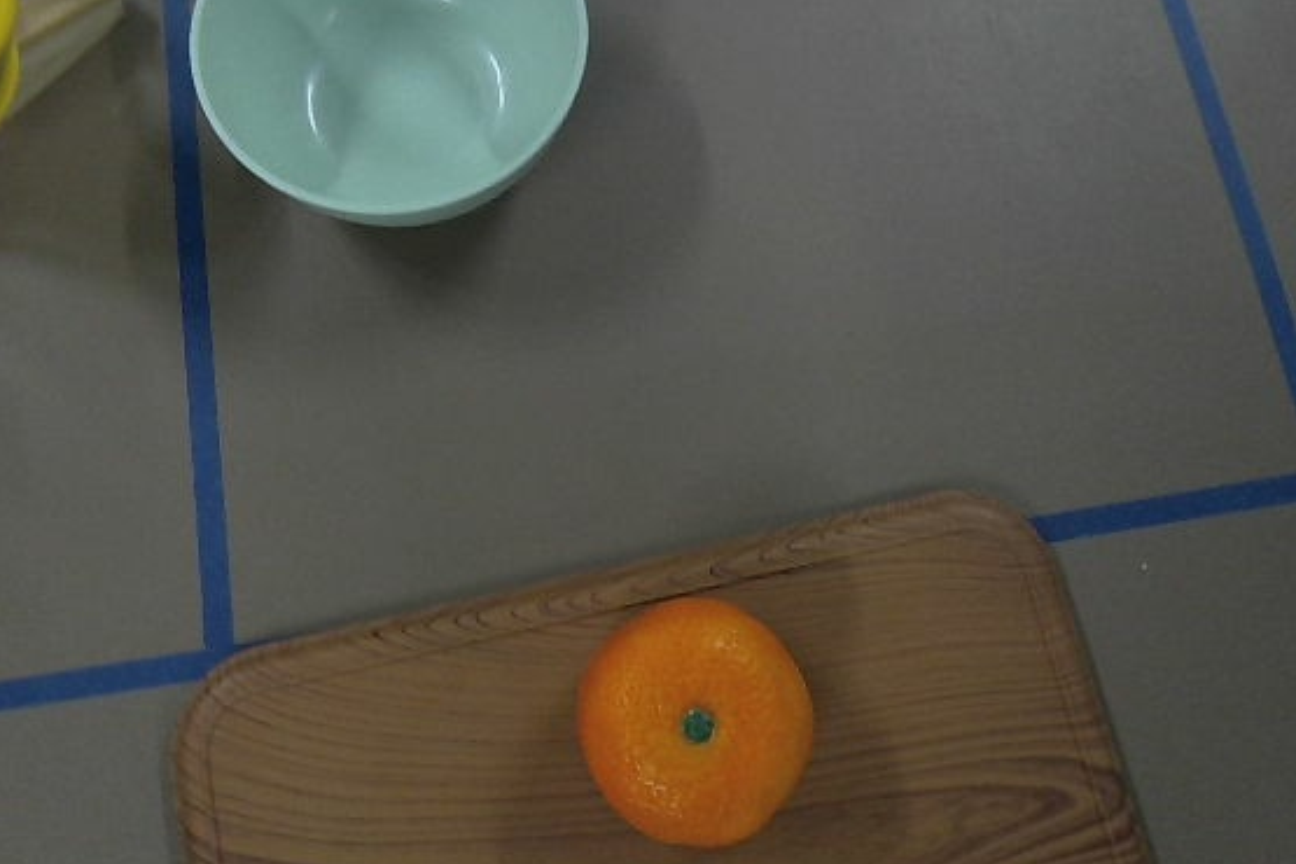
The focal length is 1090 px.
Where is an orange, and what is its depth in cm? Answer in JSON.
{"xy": [694, 701], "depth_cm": 29.9}
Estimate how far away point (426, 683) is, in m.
0.345
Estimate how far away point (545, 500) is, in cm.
37.7
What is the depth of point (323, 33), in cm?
40.2
